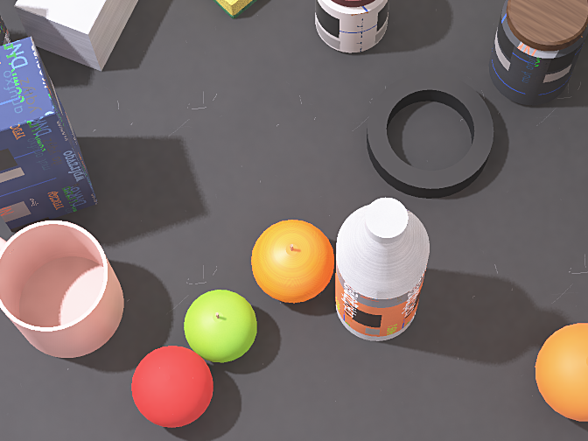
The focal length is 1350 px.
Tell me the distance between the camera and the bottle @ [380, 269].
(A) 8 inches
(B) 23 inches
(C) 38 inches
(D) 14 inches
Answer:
C
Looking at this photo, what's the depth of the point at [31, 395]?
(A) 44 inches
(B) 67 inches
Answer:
A
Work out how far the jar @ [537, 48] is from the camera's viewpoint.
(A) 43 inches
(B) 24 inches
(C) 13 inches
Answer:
A
